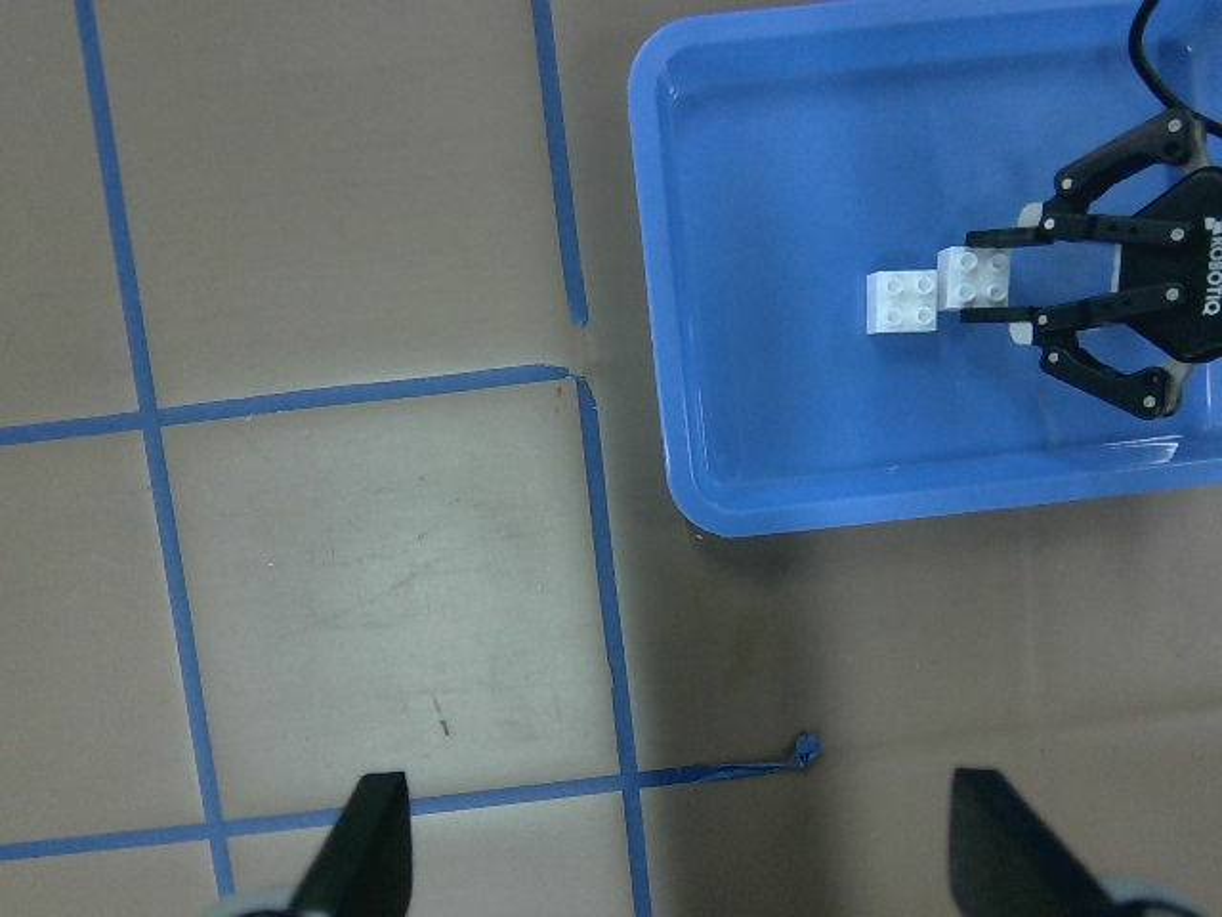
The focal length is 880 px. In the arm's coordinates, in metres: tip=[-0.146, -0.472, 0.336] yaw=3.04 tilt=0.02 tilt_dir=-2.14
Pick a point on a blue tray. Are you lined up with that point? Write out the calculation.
Blue tray: at (825, 144)
Spot straight below the gripper: (632, 512)
Error right in the picture ≈ 0.106 m
Error up in the picture ≈ 0.202 m
Picture right, in the arm's axes = (cos(yaw), sin(yaw)) = (cos(3.04), sin(3.04)) = (-0.995, 0.101)
Picture up, in the arm's axes = (-sin(yaw), cos(yaw)) = (-0.101, -0.995)
Move = error right · picture right + error up · picture up = 0.106 · (-0.995, 0.101) + 0.202 · (-0.101, -0.995) = (-0.126, -0.190) m
Target = tip + move = (-0.146, -0.472) + (-0.126, -0.190) = (-0.272, -0.662) m
Distance to move = √((-0.126)² + (-0.190)²) = 0.228 m
Lined up (within 0.02 m)? 0.228 ≥ 0.02, so no
